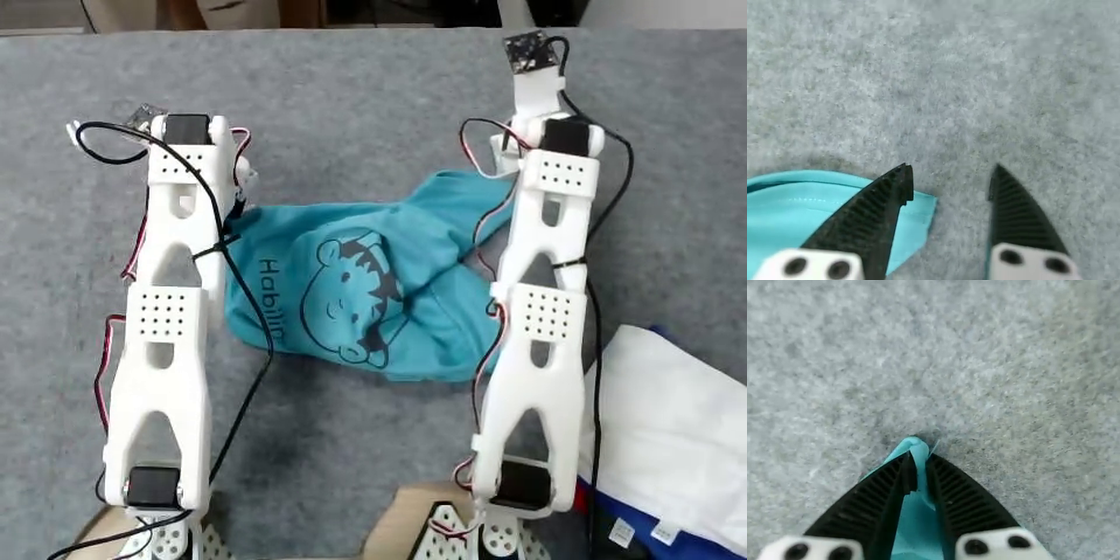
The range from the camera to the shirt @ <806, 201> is 13.6 centimetres.
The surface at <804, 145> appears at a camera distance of 14.6 centimetres.
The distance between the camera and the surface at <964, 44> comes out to 16.0 centimetres.
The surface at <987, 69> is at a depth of 16.3 centimetres.
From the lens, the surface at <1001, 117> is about 16.4 centimetres away.
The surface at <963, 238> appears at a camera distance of 15.8 centimetres.
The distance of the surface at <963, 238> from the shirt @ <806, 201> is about 9.0 centimetres.
